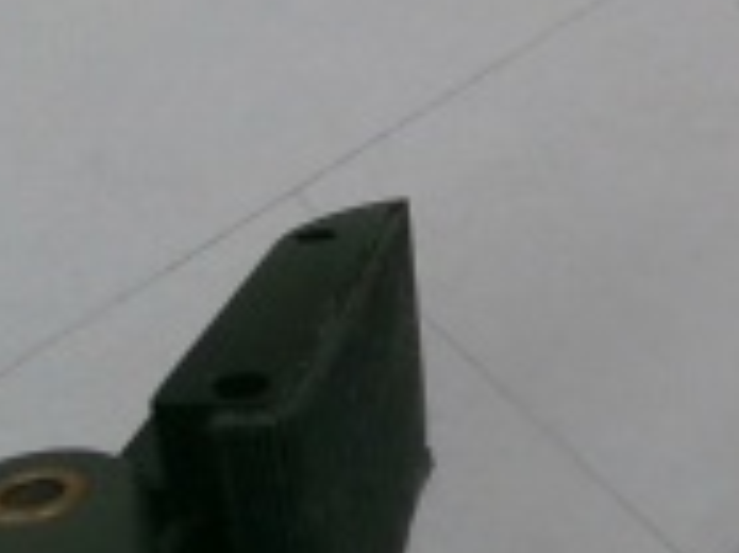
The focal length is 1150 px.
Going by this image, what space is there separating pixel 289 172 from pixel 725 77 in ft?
0.238

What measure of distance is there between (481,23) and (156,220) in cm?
6.5

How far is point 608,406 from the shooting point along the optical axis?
0.499ft

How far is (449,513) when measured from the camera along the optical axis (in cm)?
14.7

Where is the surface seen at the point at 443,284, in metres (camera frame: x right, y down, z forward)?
(0.011, 0.001, 0.171)

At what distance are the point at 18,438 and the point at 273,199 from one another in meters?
0.051

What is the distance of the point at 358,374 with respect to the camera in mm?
89

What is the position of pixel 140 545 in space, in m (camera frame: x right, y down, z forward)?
(-0.014, 0.017, 0.074)

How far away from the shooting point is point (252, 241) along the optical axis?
18.4 cm

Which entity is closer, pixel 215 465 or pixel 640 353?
pixel 215 465

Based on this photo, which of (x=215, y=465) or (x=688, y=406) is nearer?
(x=215, y=465)

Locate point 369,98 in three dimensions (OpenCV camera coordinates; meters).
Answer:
(0.001, -0.029, 0.200)

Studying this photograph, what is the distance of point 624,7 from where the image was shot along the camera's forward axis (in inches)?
8.03

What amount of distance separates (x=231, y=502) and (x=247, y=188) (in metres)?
0.117

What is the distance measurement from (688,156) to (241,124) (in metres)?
0.073

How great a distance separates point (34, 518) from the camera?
3.08 inches

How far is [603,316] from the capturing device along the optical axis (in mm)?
162

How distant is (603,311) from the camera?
0.163 meters

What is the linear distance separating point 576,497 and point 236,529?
7.5 cm

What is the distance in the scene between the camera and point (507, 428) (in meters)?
0.153
